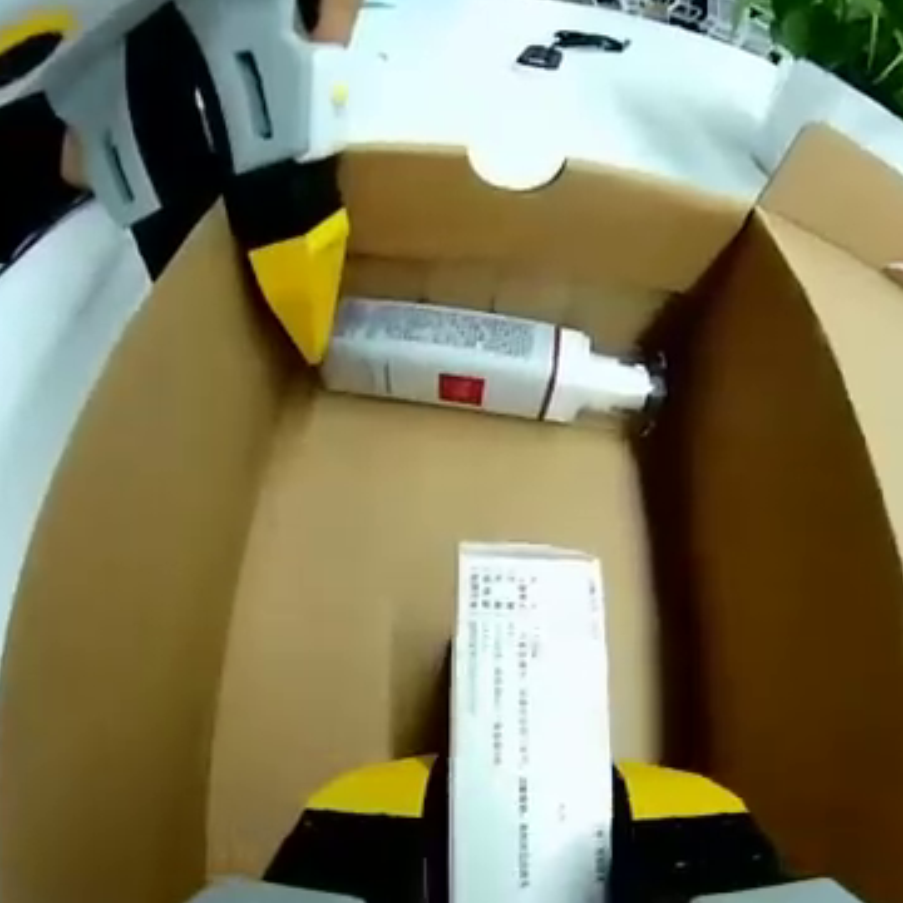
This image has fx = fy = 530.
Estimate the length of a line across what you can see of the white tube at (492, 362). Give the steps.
Physical size ≈ 3.3 cm
Opposite edges: (485, 409), (499, 317)
Apparent size = √((499 − 485)² + (409 − 317)²) = 93 px
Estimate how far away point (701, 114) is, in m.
0.425
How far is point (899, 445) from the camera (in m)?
0.097
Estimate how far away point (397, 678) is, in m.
0.151
